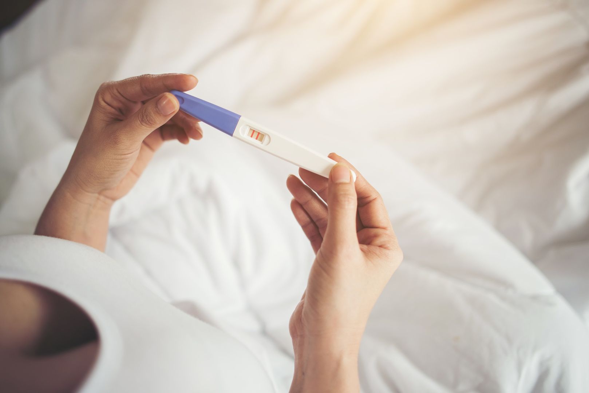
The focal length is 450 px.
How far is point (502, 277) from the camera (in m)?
0.336
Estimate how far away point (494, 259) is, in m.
0.346
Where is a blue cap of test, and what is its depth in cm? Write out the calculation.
Position in the image: (208, 112)
Edges: (169, 92), (236, 126)
Size in the image = √((236 − 169)² + (126 − 92)²) = 75 px
Real size ≈ 4.9 cm
Depth = focal length × real size ÷ size in the image = 450 × 4.9 ÷ 75 = 29.4 cm
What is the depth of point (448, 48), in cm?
44.3
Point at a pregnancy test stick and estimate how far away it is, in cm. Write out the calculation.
Position in the image: (255, 134)
Edges: (170, 92), (354, 180)
Size in the image = √((354 − 170)² + (180 − 92)²) = 204 px
Real size ≈ 13.3 cm
Depth = focal length × real size ÷ size in the image = 450 × 13.3 ÷ 204 = 29.3 cm
